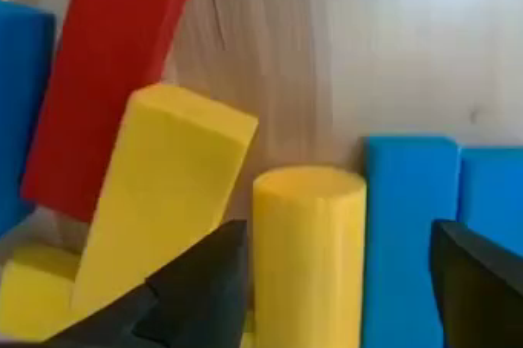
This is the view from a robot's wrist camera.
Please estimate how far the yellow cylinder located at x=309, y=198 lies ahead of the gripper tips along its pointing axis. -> The gripper's remaining advance to be level with the yellow cylinder located at x=309, y=198 is 12 mm.
